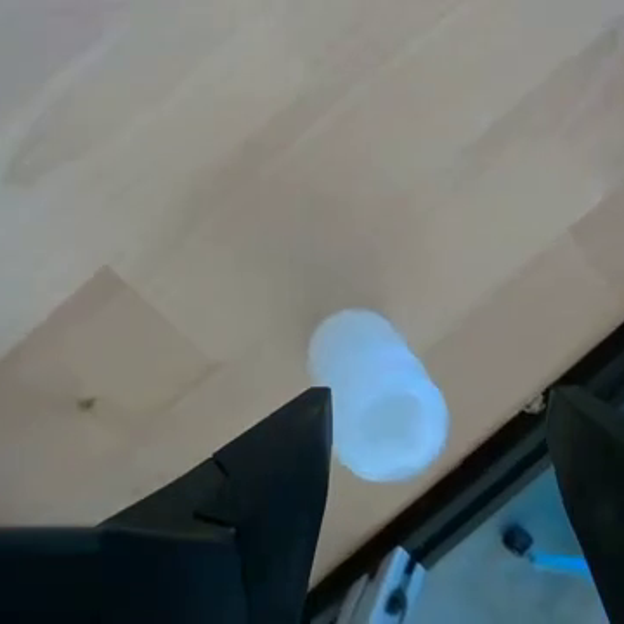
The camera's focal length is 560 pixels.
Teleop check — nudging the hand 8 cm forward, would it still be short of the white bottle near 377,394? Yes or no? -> No
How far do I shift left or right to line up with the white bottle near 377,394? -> 1.2 cm to the left
